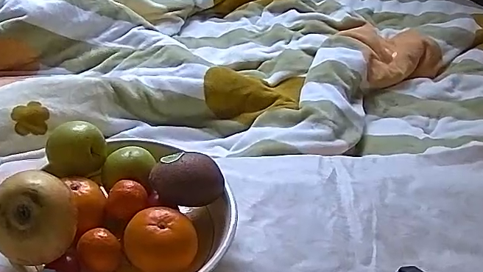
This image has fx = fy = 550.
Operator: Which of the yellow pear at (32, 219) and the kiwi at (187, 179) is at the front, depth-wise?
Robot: the yellow pear
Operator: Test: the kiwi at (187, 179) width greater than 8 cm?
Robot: no
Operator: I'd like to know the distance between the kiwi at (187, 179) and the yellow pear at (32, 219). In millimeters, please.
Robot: 131 mm
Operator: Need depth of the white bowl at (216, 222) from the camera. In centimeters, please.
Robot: 45.6 cm
